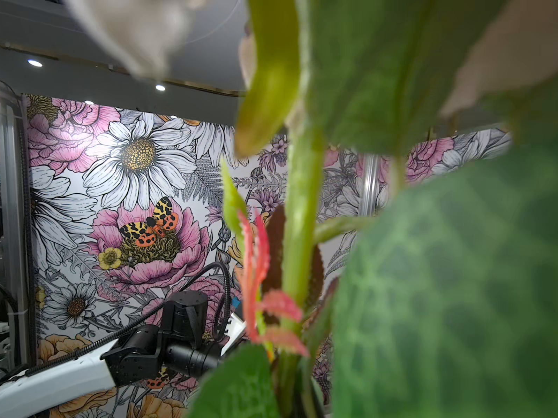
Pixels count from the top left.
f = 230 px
please estimate depth for the spot at pixel (209, 174)
Use meters. Just the number.
0.701
Not the pixel distance, the real one: how far is the spot at pixel (127, 192) from the spot at pixel (64, 240) in meters? Just the number.
0.185
Depth reading at the spot at pixel (80, 194) in meters? Just the number.
0.599
Straight-line distance, the spot at pixel (80, 194) to the spot at pixel (209, 174) in meters? Just the number.
0.322
